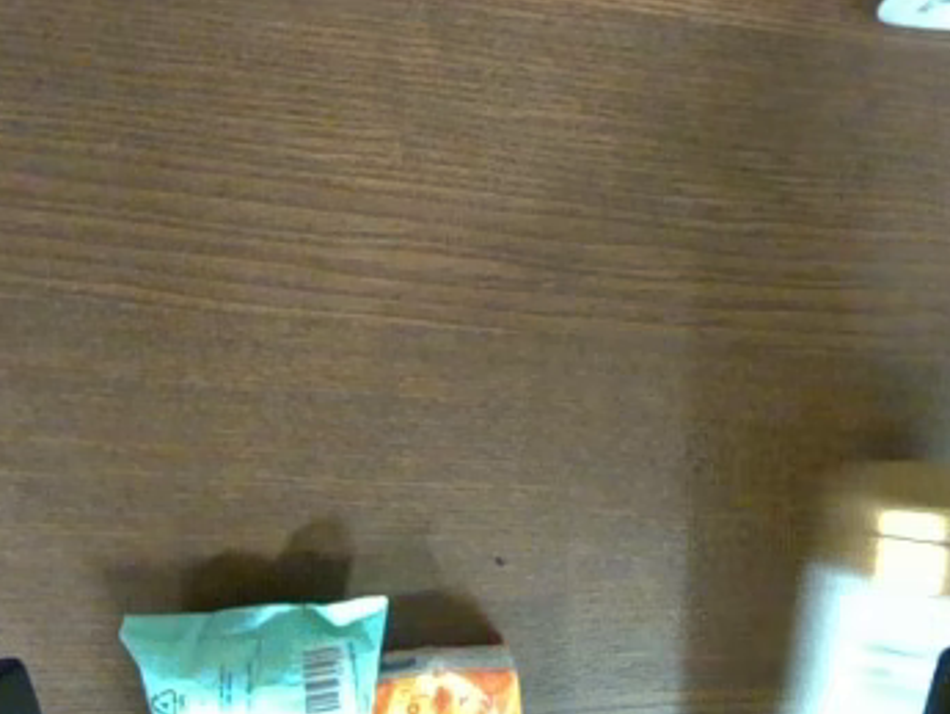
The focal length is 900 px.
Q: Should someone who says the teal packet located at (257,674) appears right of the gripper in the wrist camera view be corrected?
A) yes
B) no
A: A
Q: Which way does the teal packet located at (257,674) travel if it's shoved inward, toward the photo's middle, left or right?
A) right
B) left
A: A
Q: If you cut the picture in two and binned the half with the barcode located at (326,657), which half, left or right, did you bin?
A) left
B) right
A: A
